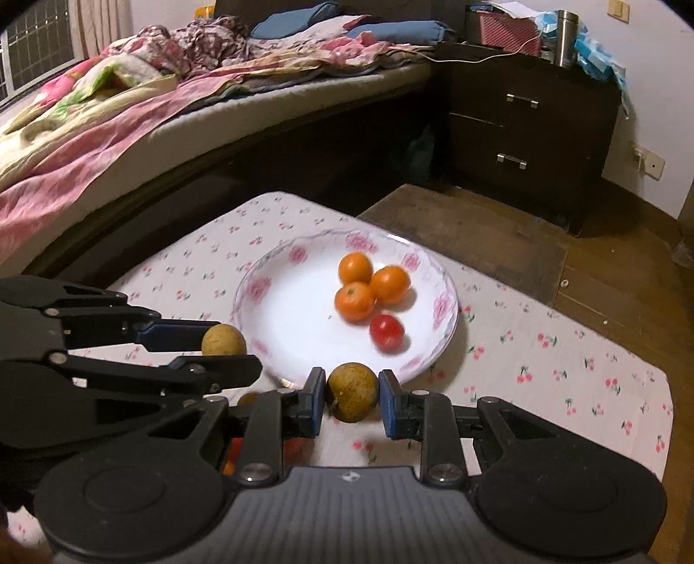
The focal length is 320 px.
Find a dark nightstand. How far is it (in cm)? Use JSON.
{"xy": [529, 130], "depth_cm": 72.1}
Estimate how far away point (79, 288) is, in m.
0.135
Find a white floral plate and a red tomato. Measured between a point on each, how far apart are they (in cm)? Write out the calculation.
White floral plate: pixel (286, 313), depth ~ 28.3 cm
Red tomato: pixel (386, 332), depth ~ 24.1 cm
Gap across the image ~ 8.4 cm
Depth gap = 28.3 - 24.1 = 4.2 cm
Straight-line distance = sqrt(gap across the image**2 + depth gap**2) = sqrt(8.4**2 + 4.2**2) = 9.4 cm
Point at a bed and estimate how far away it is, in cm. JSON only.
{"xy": [130, 109], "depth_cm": 30.4}
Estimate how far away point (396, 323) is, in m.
0.242
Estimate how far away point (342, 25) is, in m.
0.905
